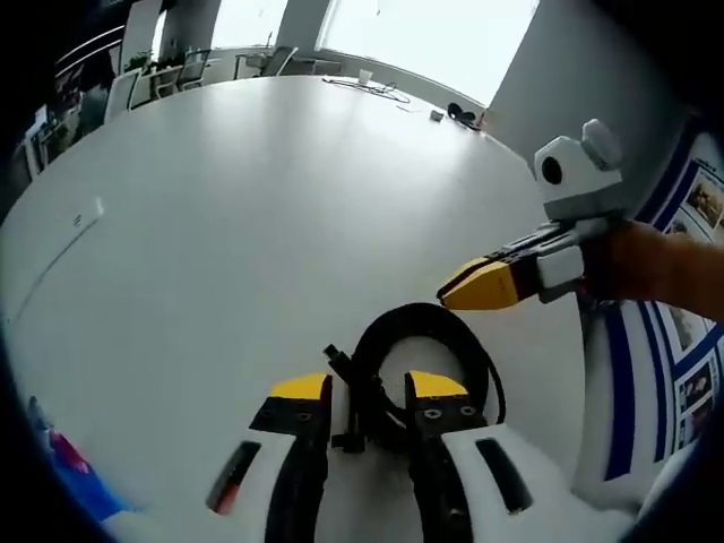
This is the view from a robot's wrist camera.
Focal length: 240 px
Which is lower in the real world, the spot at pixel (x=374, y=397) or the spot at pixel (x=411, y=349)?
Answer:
the spot at pixel (x=411, y=349)
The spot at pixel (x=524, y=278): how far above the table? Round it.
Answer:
approximately 8 cm
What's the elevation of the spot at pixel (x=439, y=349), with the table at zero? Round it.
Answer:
approximately 0 cm
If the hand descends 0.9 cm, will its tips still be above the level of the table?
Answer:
yes
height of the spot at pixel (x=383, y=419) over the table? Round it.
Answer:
approximately 2 cm
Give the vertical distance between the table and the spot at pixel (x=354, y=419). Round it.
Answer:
approximately 2 cm
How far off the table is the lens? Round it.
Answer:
approximately 15 cm
